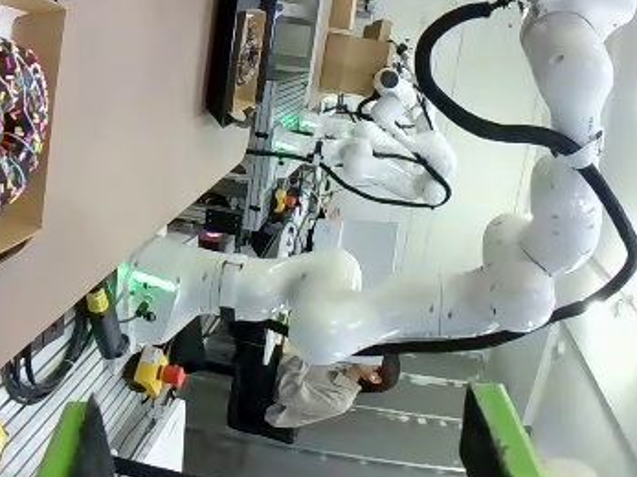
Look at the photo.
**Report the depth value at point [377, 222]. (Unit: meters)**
Approximately 2.969 m.

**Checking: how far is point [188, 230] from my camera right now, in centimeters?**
The camera is 261.9 cm from point [188, 230].

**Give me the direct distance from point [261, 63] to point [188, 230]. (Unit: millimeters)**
Straight line: 1683 mm.

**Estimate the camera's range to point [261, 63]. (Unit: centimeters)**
Looks like 101.0 cm.

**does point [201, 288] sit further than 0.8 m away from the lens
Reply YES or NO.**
YES

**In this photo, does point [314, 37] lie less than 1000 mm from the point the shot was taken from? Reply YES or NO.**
NO

